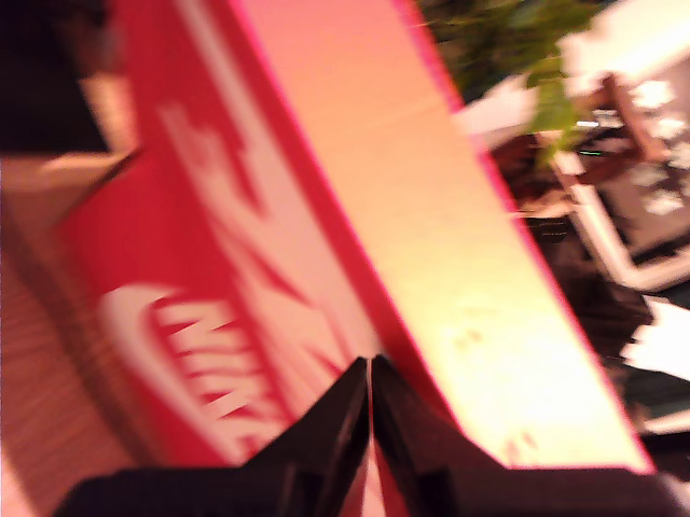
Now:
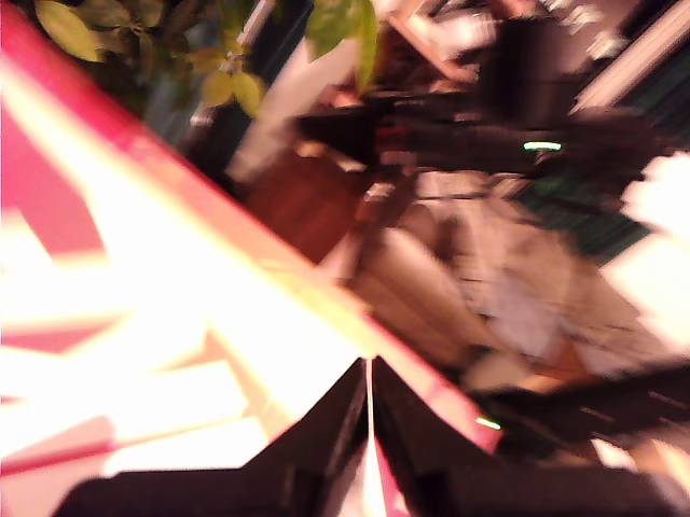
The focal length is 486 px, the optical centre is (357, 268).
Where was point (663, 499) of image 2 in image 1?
on the gripper
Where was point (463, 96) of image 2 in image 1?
moved
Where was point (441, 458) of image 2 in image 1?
on the gripper
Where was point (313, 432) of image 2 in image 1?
on the gripper
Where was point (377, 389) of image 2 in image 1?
on the gripper
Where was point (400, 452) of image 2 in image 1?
on the gripper
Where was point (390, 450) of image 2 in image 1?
on the gripper
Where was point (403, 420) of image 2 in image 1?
on the gripper
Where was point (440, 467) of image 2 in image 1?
on the gripper
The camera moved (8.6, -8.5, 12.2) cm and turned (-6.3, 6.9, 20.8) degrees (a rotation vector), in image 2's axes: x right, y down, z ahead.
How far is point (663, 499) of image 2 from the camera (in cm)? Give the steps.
Same point in image 1: it moves with the camera, so can't triangulate
Depth by eye: about 5.4 cm
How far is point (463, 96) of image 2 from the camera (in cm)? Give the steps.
Same point in image 1: it moved, so can't triangulate
Depth by eye: about 38.9 cm
